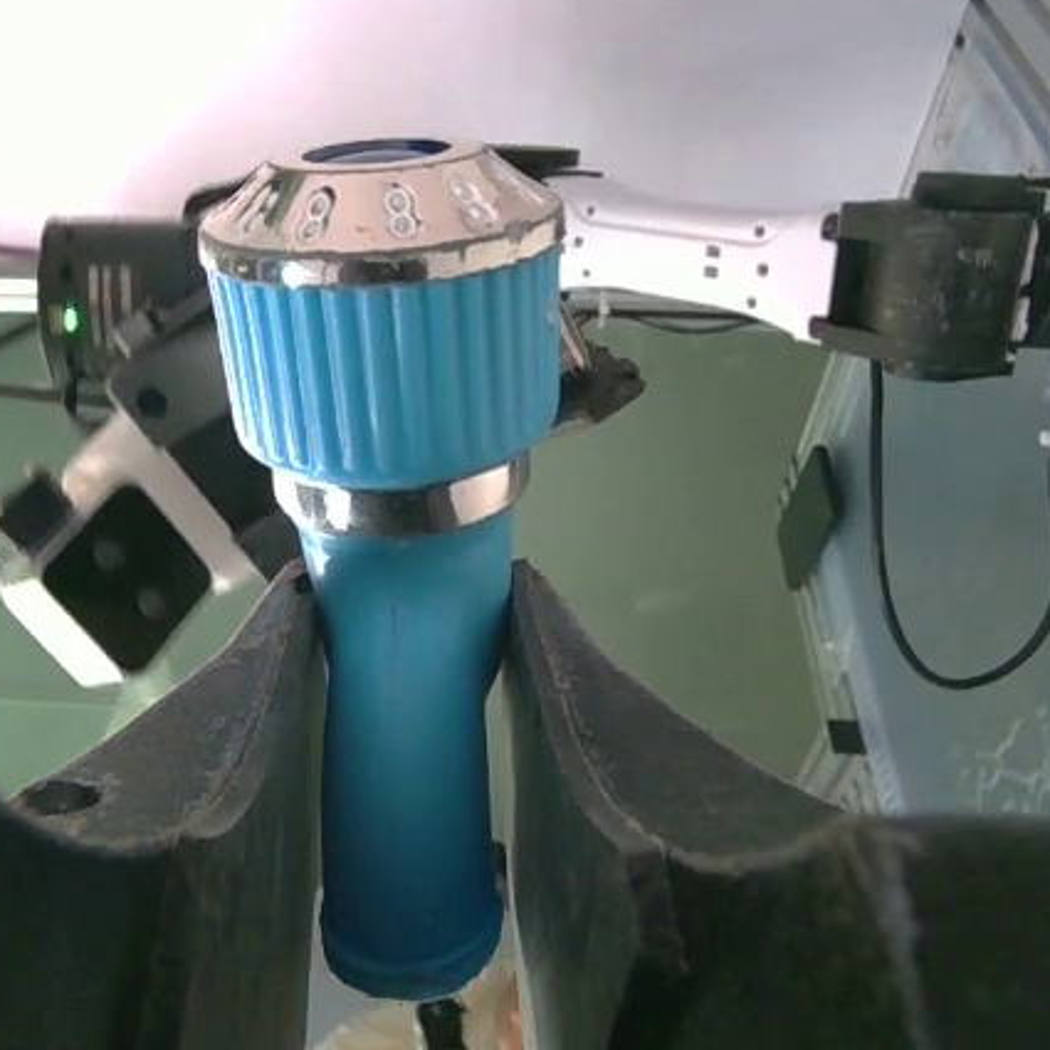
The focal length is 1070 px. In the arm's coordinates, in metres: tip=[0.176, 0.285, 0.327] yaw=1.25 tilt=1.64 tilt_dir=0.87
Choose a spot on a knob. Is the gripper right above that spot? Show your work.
Knob: at (379, 334)
Going straight down, the gripper lands: right of the image
Offset right in the image ≈ -0.030 m
Offset up in the image ≈ -0.050 m
Image right, in the arm's axes = (cos(yaw), sin(yaw)) = (cos(1.25), sin(1.25)) = (0.315, 0.949)
Image up, in the arm's axes = (-sin(yaw), cos(yaw)) = (-0.949, 0.315)
Move = offset right × image right + offset up × image up = -0.030 × (0.315, 0.949) + (-0.050) × (-0.949, 0.315) = (0.038, -0.044) m
Goal = tip + move = (0.176, 0.285) + (0.038, -0.044) = (0.214, 0.241) m
Distance to move = √(0.038² + (-0.044)²) = 0.058 m
Lined up (within 0.02 m)? 0.058 ≥ 0.02, so no
